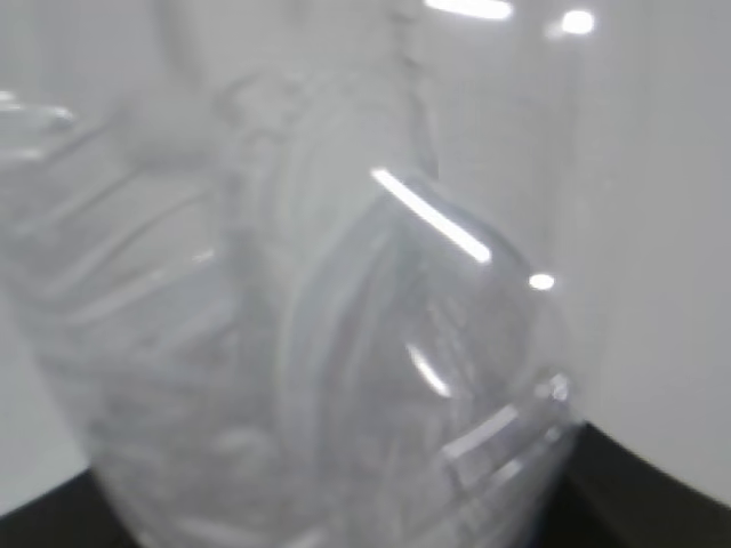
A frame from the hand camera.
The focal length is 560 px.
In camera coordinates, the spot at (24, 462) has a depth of 27 cm.
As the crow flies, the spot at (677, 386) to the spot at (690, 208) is 11 cm.
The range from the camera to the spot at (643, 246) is 34 cm.
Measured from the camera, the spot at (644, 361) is 31 cm away.
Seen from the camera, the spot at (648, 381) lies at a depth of 31 cm.
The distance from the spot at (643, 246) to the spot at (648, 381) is 8 cm.
